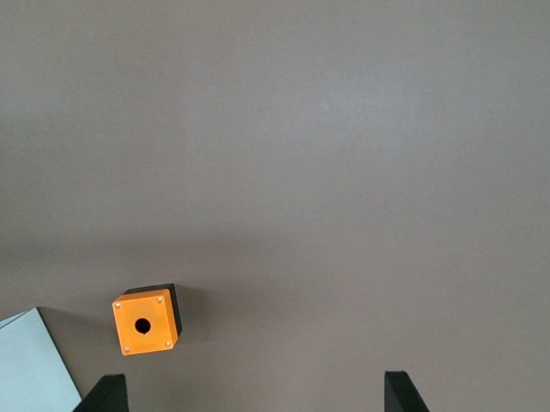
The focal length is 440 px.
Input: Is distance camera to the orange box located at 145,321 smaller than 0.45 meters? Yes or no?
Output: No
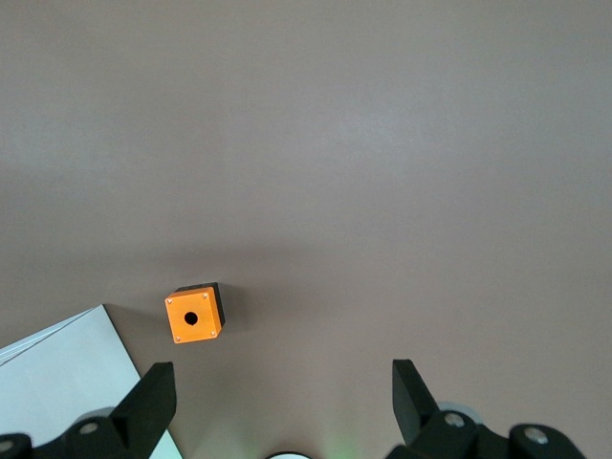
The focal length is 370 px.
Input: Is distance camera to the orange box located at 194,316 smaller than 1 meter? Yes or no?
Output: Yes
